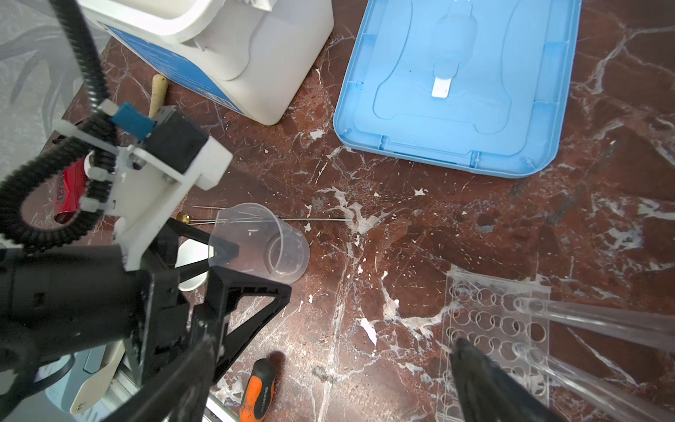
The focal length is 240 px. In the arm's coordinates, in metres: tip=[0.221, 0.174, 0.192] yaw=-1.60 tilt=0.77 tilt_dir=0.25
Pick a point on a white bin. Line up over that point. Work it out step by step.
White bin: at (240, 50)
Spot straight below the gripper: (369, 305)
Gap right in the picture ~ -0.102 m
Gap up in the picture ~ 0.231 m
Picture right, in the arm's axes = (cos(yaw), sin(yaw)) = (cos(-1.60), sin(-1.60)) = (-0.029, -1.000)
Picture up, in the arm's axes = (-sin(yaw), cos(yaw)) = (1.000, -0.029)
Move = gap right * picture right + gap up * picture up = -0.102 * (-0.029, -1.000) + 0.231 * (1.000, -0.029) = (0.234, 0.095) m
Target = tip + move = (0.221, 0.174) + (0.234, 0.095) = (0.455, 0.269) m
Distance to move = sqrt(0.234**2 + 0.095**2) = 0.253 m
Lined up already (within 0.02 m)? 0.253 >= 0.02, so no
